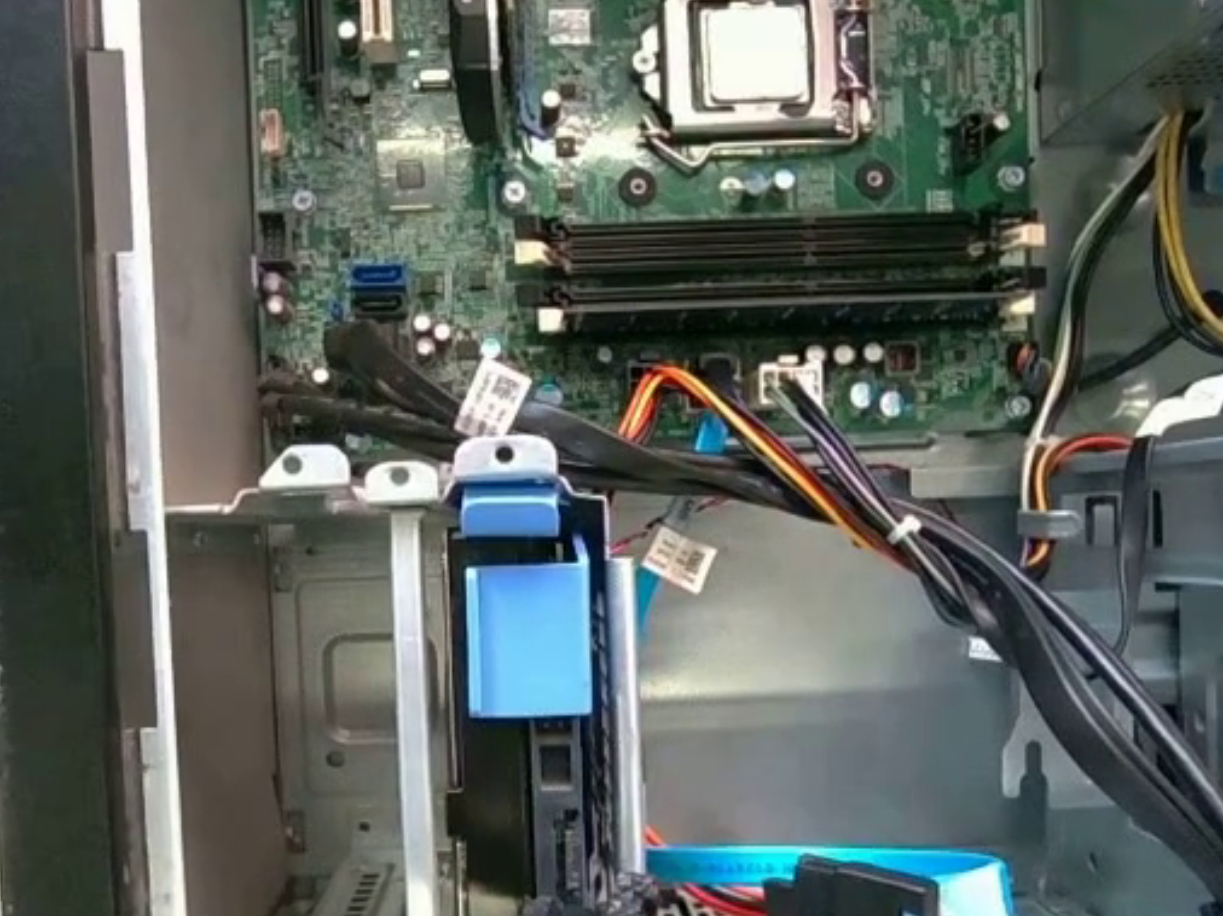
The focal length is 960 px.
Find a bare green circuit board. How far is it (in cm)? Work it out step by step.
Location: (371, 172)
Edges: (259, 205), (1028, 205)
Size in pixels = 1028 − 259 = 769 px
True size ≈ 24.3 cm
Distance = focal length × true size / size in pixels = 960 × 24.3 / 769 = 30.3 cm
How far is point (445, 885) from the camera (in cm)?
17.1
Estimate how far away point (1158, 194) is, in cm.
28.2
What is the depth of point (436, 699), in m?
0.170
